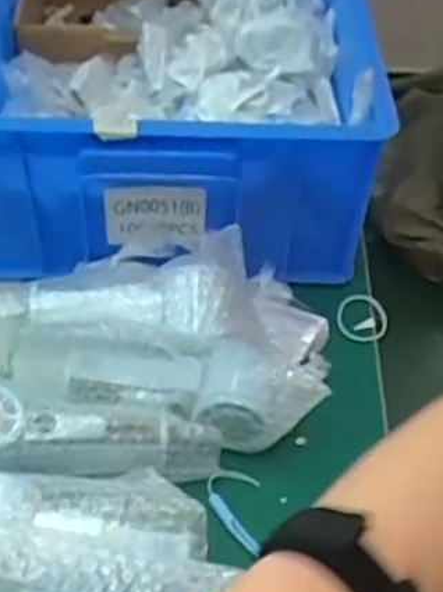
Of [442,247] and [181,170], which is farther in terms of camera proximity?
[442,247]

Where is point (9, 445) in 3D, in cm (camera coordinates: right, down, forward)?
(-13.8, 9.7, 52.7)

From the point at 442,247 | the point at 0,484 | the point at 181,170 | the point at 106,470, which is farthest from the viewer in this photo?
the point at 442,247

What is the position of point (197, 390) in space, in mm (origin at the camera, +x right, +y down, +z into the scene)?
(-17, 66, 569)

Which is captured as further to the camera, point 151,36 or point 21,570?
point 151,36

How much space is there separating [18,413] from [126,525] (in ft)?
0.356

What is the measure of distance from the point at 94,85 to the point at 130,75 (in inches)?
2.10

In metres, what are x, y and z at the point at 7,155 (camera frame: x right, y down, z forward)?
(-0.156, -0.101, 0.609)

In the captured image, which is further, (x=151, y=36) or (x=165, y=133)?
(x=151, y=36)

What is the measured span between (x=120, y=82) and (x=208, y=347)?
34.7 cm

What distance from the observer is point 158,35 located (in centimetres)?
79.0

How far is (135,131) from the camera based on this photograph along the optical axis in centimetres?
58.4

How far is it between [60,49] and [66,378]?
1.253 feet

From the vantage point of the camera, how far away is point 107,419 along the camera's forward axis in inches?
21.89

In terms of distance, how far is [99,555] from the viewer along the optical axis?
0.450 m

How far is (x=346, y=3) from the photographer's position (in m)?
0.727

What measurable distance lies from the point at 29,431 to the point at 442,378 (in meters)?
1.470

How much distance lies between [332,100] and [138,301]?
25.3 centimetres

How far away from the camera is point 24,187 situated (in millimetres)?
633

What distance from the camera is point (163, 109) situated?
2.469ft

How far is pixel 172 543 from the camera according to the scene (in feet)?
1.628

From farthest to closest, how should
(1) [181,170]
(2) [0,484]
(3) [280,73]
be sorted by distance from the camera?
1. (3) [280,73]
2. (1) [181,170]
3. (2) [0,484]

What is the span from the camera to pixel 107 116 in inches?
30.22
